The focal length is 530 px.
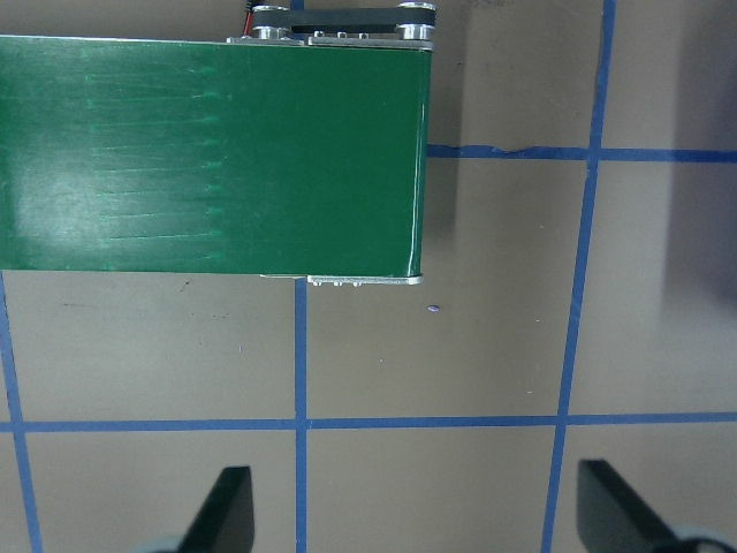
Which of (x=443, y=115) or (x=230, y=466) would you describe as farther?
(x=230, y=466)

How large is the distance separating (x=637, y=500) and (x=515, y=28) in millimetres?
380

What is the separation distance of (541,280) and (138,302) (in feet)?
1.126

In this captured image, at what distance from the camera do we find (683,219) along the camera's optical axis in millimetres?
457

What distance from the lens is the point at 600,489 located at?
0.426ft

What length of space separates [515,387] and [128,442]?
0.352 meters

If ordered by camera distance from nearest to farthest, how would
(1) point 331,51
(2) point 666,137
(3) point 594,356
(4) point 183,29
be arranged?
(1) point 331,51, (4) point 183,29, (2) point 666,137, (3) point 594,356

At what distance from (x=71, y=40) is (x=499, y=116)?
0.305 metres

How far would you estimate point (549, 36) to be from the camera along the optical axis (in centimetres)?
41.3

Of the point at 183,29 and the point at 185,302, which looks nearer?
the point at 183,29

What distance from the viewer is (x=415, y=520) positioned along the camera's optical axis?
0.516 meters

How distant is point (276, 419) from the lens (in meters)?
0.479

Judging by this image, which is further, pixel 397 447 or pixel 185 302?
pixel 397 447

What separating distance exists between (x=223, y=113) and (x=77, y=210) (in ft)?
0.386

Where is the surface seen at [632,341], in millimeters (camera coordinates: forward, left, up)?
(483, -235, -60)

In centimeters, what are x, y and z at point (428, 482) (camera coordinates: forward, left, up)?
(50.6, -5.3, -19.6)

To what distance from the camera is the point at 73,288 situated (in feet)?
1.438

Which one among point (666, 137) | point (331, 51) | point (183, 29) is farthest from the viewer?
point (666, 137)

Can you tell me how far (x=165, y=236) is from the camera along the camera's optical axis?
1.181 ft

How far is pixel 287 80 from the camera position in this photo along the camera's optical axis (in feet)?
1.131

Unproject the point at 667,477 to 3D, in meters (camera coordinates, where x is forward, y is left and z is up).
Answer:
(0.522, -0.289, -0.199)

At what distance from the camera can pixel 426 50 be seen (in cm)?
34.5

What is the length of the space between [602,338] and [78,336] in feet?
1.497
